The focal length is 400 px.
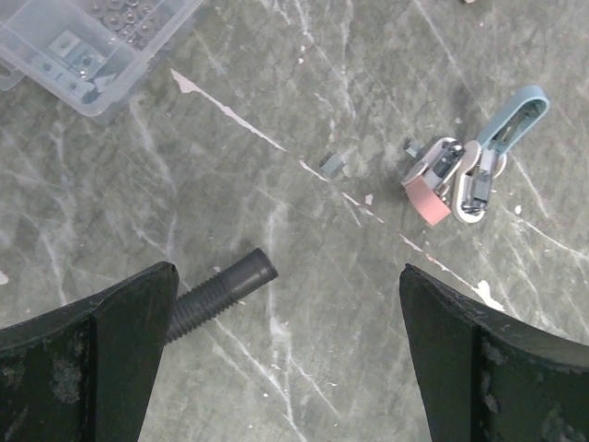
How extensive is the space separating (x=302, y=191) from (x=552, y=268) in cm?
23.9

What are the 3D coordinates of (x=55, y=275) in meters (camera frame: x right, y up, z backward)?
(-0.155, -0.036, -0.260)

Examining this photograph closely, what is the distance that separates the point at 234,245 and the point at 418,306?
18.3 centimetres

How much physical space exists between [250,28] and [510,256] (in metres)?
0.29

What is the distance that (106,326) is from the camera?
9.7cm

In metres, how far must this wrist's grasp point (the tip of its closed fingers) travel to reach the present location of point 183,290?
0.15

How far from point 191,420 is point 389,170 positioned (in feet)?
0.77

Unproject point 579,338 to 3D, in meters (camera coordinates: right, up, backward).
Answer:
(0.256, -0.106, -0.347)

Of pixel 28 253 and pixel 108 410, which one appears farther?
pixel 28 253

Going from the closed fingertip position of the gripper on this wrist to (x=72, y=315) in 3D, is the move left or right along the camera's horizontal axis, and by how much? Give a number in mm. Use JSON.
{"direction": "left", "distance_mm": 49}

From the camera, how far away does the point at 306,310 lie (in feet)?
0.97

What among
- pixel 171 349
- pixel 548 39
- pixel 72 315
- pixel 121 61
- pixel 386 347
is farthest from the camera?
pixel 548 39

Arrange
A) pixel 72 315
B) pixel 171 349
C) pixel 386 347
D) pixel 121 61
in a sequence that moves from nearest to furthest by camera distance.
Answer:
pixel 72 315
pixel 121 61
pixel 171 349
pixel 386 347

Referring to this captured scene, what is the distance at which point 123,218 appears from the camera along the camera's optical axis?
0.27 meters

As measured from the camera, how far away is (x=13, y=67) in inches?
9.19

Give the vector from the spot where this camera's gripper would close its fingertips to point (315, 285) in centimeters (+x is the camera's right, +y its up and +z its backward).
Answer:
(1.9, -3.0, -14.9)

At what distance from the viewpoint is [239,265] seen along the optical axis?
0.27 metres

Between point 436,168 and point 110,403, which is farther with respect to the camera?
point 436,168

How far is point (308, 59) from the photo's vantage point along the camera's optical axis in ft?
1.04

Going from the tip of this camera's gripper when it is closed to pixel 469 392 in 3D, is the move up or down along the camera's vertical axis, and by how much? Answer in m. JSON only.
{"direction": "down", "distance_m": 0.019}

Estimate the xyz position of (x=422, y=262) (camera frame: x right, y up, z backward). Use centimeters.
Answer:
(10.4, -3.4, -32.0)

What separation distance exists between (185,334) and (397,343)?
160 mm

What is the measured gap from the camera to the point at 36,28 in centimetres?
24.5

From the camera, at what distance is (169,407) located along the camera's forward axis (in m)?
0.27

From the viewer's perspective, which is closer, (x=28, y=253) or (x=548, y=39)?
(x=28, y=253)

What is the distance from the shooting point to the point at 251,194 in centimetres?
29.4

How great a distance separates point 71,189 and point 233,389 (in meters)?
0.17
